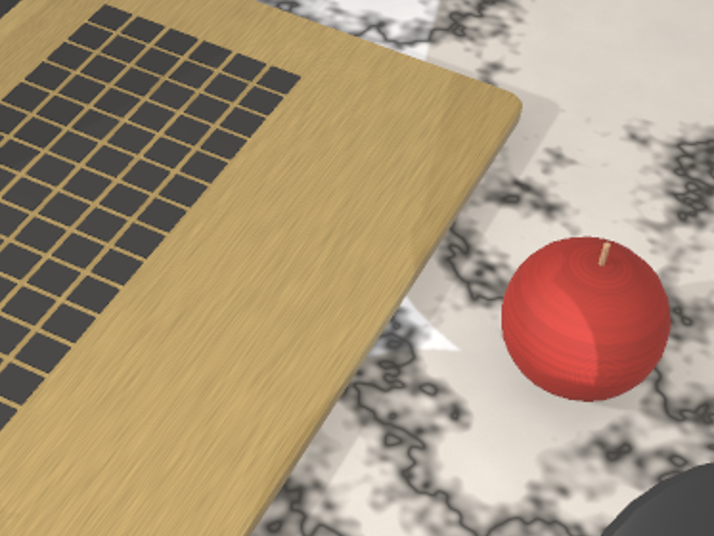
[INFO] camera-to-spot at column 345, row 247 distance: 0.692m
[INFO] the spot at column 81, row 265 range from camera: 0.665m
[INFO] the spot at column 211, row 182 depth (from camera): 0.713m
